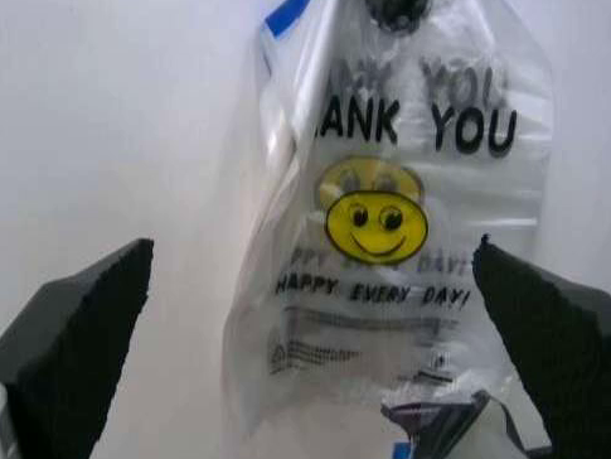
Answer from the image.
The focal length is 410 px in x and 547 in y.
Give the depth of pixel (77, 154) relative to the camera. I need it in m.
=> about 0.349 meters
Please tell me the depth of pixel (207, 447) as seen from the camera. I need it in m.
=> about 0.481 meters
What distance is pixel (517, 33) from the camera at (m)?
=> about 0.399 meters
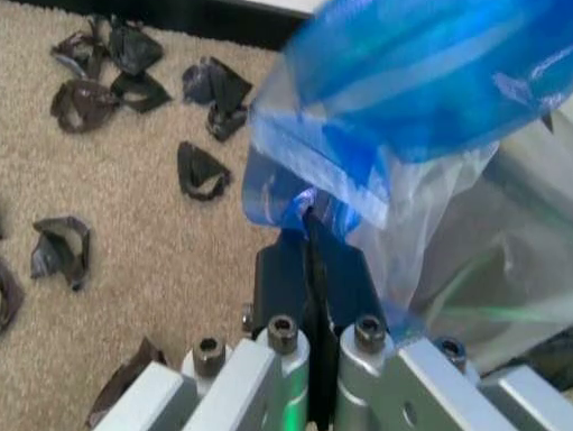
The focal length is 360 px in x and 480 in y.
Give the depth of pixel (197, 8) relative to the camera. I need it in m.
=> about 0.495 meters
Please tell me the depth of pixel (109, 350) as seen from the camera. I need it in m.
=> about 0.308 meters
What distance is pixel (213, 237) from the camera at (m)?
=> about 0.387 meters
